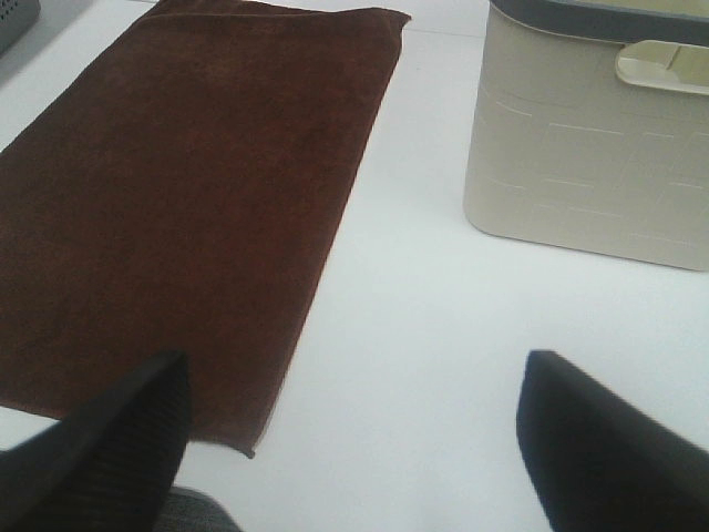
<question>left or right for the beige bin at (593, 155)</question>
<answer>right</answer>
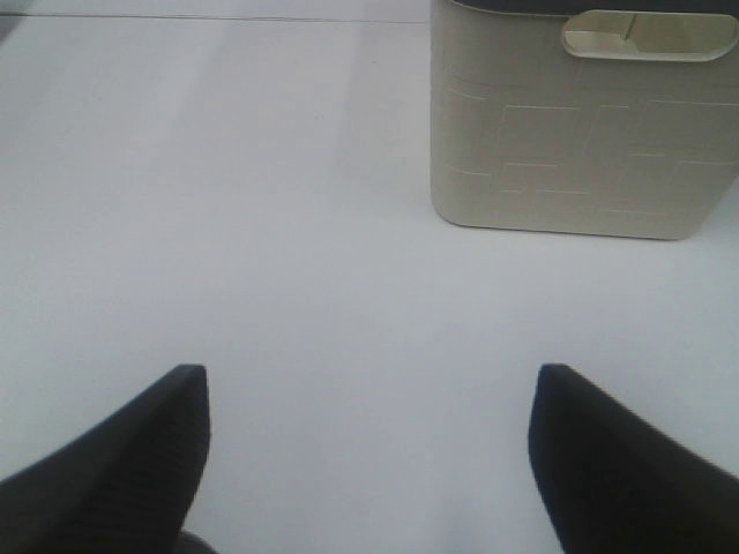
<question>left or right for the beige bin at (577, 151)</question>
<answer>right</answer>
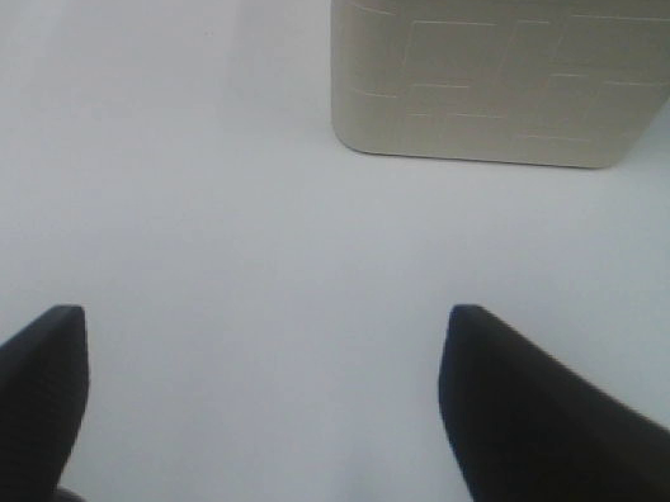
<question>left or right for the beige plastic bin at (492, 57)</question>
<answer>right</answer>
